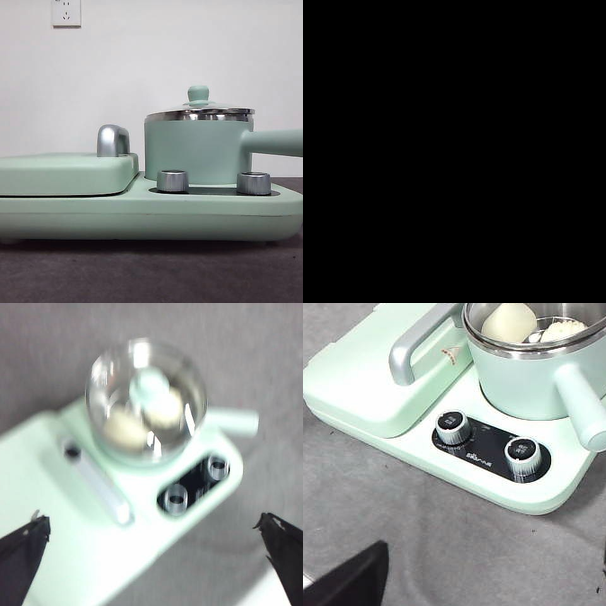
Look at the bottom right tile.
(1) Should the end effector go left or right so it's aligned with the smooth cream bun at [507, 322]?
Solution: Right, as far as I can tell.
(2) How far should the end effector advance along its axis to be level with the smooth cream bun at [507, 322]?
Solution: Something like 33.7 centimeters.
